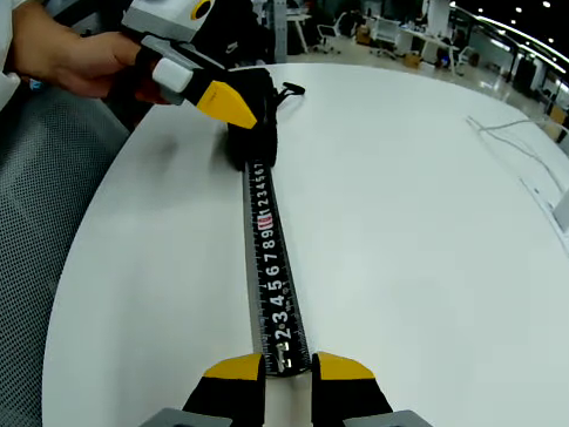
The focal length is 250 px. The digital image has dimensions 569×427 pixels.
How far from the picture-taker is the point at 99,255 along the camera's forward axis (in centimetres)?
17.0

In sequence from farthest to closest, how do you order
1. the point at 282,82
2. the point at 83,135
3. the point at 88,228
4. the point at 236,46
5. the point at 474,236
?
the point at 236,46 → the point at 282,82 → the point at 83,135 → the point at 88,228 → the point at 474,236

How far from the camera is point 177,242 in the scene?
0.18 m

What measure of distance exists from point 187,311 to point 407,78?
0.65 m

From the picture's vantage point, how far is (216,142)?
28.6 centimetres

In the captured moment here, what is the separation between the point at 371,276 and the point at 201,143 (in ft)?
0.80

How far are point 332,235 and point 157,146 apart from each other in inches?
10.22

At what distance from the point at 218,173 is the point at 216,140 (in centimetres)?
7.1

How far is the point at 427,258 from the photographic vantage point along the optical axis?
16.0 cm

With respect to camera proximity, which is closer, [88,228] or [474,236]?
[474,236]

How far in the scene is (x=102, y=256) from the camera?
16.9 cm

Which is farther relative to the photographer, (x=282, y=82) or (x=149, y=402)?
(x=282, y=82)

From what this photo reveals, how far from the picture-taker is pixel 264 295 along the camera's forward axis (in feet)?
0.45

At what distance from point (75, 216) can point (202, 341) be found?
0.24m

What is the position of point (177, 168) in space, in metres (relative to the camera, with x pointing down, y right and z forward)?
(-0.051, -0.117, 0.254)

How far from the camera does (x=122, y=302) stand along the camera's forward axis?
0.14 m

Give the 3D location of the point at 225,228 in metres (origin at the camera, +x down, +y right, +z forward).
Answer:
(0.011, -0.046, 0.191)

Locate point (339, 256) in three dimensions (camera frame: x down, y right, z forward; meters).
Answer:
(0.029, 0.038, 0.166)

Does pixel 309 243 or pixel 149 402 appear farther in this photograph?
pixel 309 243

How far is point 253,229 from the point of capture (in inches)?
6.68

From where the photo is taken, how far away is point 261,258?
15.4 centimetres

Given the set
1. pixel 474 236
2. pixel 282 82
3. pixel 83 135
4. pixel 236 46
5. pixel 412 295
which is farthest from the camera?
pixel 236 46

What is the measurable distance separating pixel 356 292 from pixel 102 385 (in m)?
0.19
